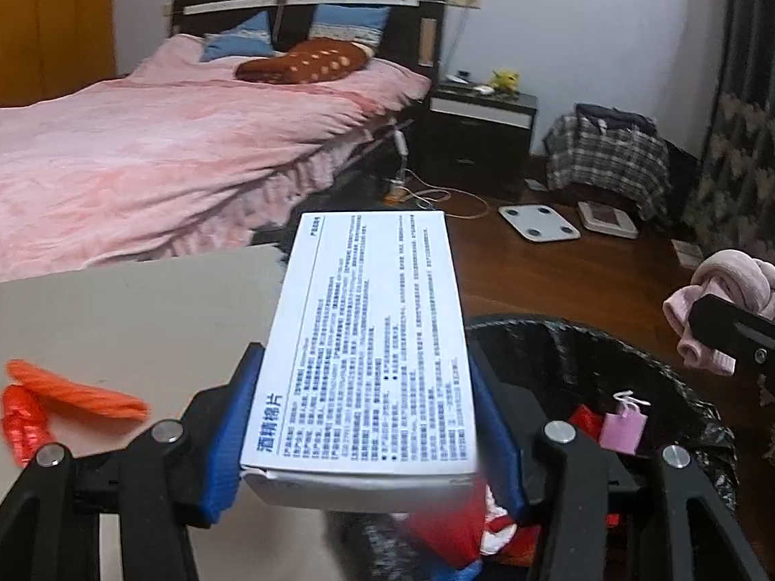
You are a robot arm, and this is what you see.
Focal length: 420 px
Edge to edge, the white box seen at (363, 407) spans 5.3 centimetres.
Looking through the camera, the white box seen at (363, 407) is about 9.3 centimetres away.
